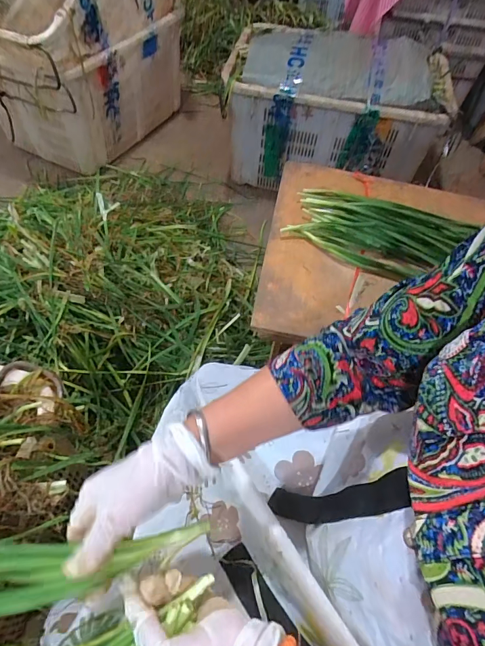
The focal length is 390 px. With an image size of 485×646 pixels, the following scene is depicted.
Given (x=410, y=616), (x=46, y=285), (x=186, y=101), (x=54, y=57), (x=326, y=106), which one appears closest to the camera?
(x=410, y=616)

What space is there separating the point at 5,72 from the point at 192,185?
58.2cm

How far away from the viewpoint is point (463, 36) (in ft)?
4.560

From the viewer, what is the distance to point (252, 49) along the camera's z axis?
112.0 cm

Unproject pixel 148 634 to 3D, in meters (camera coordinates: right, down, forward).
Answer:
(-0.070, 0.234, 0.296)

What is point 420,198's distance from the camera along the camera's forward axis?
0.746 meters

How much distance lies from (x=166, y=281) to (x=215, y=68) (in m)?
1.139

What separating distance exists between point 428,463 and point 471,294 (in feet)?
0.369

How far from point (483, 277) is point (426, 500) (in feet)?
0.473

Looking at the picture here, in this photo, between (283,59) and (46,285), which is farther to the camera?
(283,59)

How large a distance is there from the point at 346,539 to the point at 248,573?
5.55 inches

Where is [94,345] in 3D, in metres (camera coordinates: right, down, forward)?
(-0.316, 0.047, 0.840)

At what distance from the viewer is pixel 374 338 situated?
322 millimetres

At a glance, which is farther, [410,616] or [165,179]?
[165,179]

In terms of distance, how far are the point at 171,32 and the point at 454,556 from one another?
60.23 inches

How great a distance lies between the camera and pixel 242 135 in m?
1.208

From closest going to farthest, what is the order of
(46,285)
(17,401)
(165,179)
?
(17,401) < (46,285) < (165,179)

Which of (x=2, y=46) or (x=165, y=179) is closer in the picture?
(x=2, y=46)

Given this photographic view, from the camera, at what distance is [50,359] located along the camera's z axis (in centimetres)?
83.5

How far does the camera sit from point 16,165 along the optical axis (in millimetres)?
1295

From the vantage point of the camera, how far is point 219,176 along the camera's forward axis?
1.382 meters

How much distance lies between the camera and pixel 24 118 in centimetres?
116.8

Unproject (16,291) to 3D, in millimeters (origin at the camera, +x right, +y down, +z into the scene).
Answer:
(-505, -70, 880)
